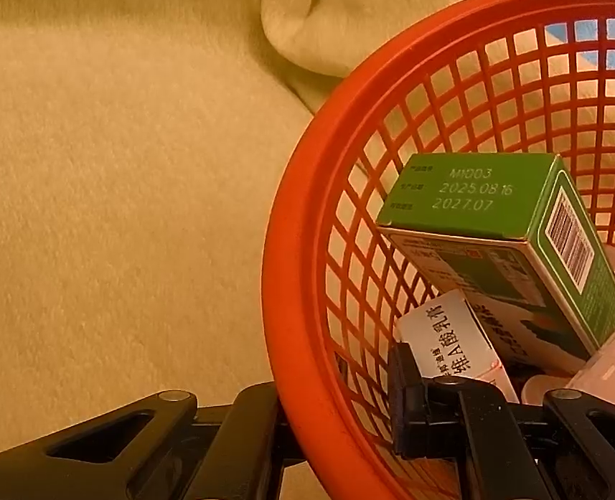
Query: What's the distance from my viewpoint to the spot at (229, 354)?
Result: 29.9cm
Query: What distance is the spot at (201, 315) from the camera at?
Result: 31.4cm
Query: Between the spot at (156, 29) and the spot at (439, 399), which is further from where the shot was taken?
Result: the spot at (156, 29)
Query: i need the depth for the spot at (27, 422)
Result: 21.8cm
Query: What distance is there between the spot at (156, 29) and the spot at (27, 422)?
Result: 35.1cm
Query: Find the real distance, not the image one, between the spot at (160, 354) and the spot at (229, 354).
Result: 4.0cm
